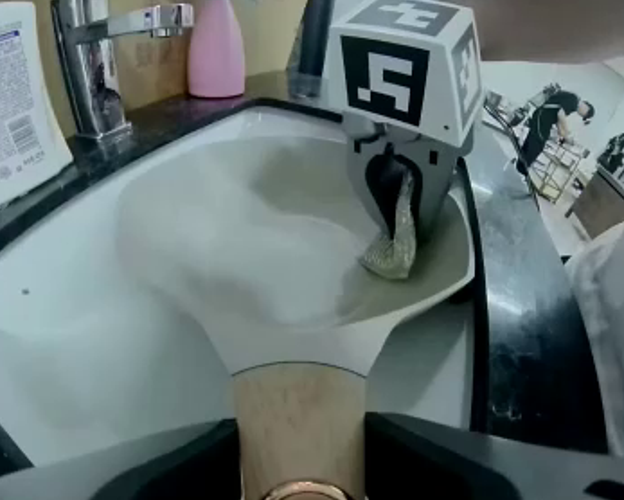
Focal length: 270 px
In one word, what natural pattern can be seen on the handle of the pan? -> Woodgrain
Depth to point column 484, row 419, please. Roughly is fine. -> Approximately 9 centimeters
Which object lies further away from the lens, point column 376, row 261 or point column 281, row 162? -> Point column 281, row 162
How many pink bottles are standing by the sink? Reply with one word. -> One
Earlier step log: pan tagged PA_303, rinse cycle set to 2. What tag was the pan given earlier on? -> PA_303
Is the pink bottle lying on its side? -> No, it's standing upright.
